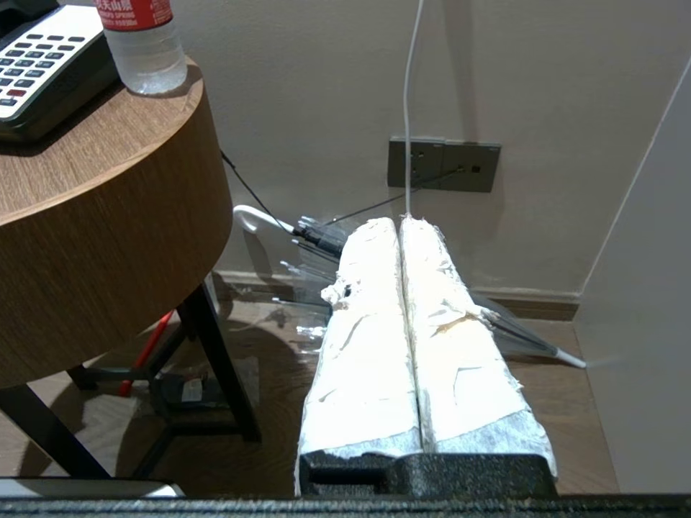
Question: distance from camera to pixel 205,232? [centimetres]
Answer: 46 cm

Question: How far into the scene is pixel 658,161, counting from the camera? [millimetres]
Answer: 663 mm

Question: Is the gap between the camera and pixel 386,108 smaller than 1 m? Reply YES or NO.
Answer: YES

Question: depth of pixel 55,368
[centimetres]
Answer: 40 cm

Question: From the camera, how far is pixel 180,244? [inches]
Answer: 17 in

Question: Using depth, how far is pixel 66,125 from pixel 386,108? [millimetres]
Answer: 434 mm

